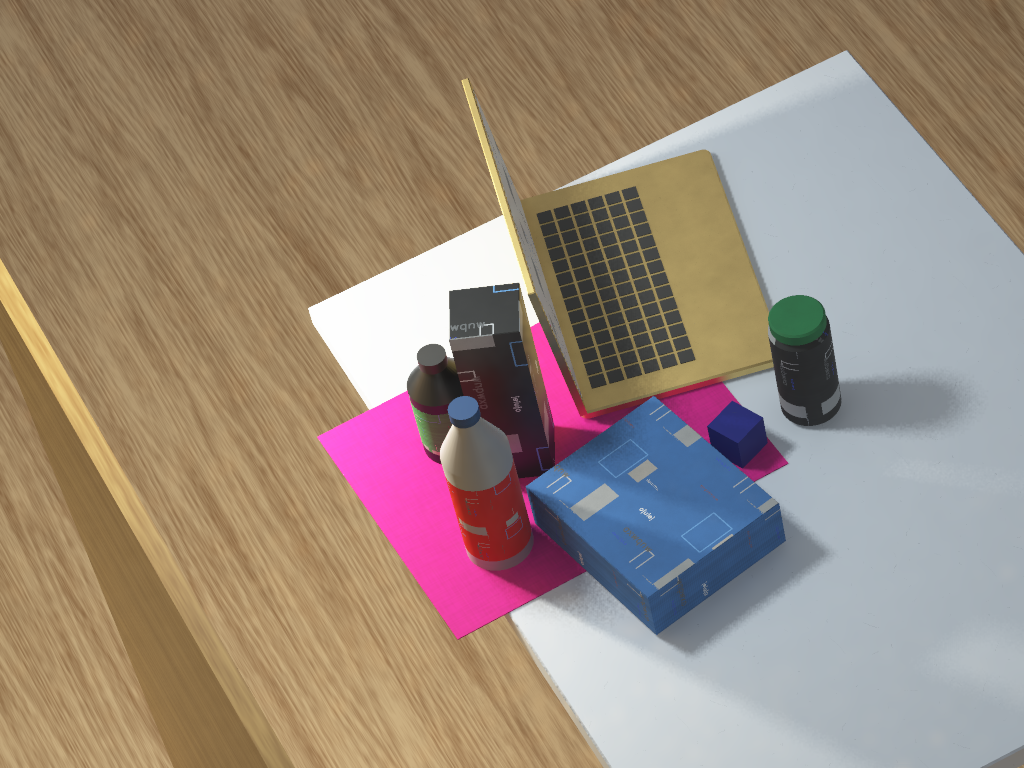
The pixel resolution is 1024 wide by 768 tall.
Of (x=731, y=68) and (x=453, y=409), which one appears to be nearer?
(x=453, y=409)

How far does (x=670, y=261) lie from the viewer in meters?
4.006

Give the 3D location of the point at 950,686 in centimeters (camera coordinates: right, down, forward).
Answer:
(41.6, 28.7, 360.6)

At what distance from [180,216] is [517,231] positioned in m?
1.662

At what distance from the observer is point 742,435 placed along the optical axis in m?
3.796

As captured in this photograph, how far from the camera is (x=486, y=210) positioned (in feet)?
17.421

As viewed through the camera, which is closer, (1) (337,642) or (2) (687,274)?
(2) (687,274)

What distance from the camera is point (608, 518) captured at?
372.9 centimetres

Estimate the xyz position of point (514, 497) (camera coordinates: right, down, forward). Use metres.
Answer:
(0.002, 0.111, 3.728)

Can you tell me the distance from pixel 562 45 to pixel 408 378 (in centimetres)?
173.5

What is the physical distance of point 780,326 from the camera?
12.304 feet

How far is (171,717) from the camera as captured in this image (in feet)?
13.477

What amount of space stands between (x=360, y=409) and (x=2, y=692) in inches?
24.37

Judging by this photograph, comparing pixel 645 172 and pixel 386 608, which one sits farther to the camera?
pixel 386 608

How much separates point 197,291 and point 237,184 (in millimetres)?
205

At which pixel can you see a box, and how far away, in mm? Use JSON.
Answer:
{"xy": [656, 514], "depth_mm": 3722}

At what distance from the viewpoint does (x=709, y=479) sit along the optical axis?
3740 mm

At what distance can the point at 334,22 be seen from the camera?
5614mm
